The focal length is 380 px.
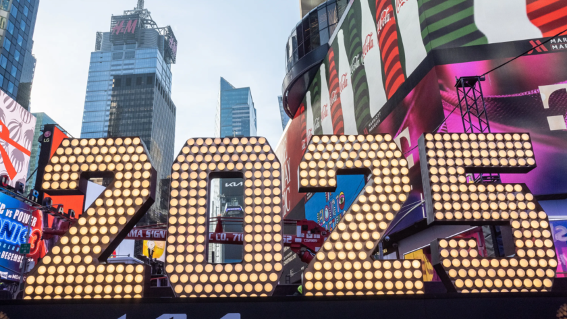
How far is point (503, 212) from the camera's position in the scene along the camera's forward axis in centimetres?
561

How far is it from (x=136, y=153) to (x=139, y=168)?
0.28 meters

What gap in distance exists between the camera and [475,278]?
5.25 meters

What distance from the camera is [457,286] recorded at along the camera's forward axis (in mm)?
5188

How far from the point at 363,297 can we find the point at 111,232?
3.55 metres

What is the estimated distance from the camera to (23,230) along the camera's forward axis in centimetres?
2373

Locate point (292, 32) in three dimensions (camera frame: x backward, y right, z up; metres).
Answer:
(-43.03, 1.04, 14.44)

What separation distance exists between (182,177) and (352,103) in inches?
909

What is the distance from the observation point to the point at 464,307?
4.52 m

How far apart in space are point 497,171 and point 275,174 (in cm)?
348

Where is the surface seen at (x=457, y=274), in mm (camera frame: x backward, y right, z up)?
(-5254, 2415, -1594)

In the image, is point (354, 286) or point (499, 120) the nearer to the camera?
point (354, 286)

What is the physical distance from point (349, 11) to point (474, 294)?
2745cm

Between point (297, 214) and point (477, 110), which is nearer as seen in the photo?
point (477, 110)

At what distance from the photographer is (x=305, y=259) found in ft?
52.0

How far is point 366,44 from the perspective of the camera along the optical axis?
24953 millimetres

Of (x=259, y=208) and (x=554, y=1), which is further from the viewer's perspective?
(x=554, y=1)

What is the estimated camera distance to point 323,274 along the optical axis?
5.21 m

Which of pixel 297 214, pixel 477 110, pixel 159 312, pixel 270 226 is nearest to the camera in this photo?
pixel 159 312

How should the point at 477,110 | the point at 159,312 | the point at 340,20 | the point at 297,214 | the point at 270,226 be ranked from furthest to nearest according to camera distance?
the point at 297,214 > the point at 340,20 > the point at 477,110 > the point at 270,226 > the point at 159,312

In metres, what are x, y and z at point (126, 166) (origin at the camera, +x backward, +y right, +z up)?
(-5.70, -2.37, -0.11)

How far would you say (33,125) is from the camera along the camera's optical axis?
98.0ft

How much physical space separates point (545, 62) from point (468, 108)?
5883mm
